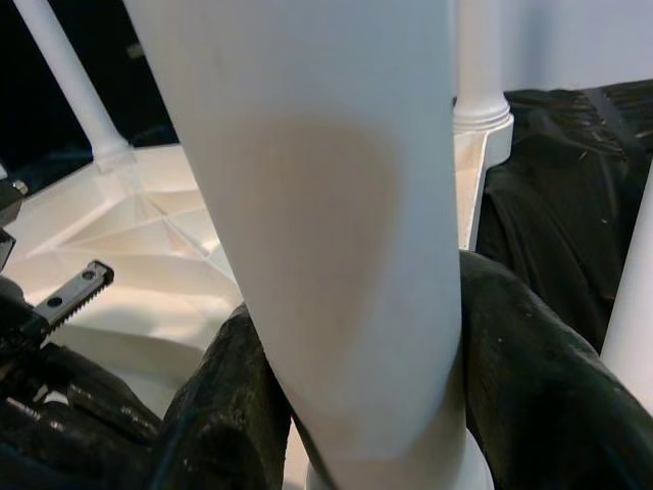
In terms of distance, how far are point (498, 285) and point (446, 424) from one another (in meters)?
0.025

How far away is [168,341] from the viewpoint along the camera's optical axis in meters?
0.272

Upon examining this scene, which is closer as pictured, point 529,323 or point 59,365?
point 529,323

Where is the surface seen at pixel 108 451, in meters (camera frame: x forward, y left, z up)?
(0.133, 0.071, -0.069)

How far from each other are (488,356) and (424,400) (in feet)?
0.039

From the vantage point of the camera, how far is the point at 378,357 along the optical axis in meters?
0.058

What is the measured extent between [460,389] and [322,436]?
2.4 cm

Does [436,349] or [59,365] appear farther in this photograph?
[59,365]

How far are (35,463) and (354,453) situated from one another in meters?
0.114

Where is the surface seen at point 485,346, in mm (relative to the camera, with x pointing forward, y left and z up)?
(62, -24, -16)

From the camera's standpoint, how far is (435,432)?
68 mm

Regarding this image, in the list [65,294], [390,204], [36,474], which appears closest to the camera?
[390,204]

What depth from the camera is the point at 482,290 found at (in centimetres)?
6.7

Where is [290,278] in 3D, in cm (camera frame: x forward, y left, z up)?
(5.6, 0.5, -0.5)

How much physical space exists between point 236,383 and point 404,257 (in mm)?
30

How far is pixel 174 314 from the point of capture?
11.66 inches

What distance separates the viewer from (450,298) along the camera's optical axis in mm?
61

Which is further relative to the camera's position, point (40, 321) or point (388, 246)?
point (40, 321)

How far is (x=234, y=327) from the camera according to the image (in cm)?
6.9

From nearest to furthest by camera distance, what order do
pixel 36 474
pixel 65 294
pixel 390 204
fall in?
pixel 390 204 < pixel 36 474 < pixel 65 294

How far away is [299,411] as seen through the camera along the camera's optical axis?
0.223ft

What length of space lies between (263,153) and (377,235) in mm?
18

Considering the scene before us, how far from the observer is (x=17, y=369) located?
0.492 ft
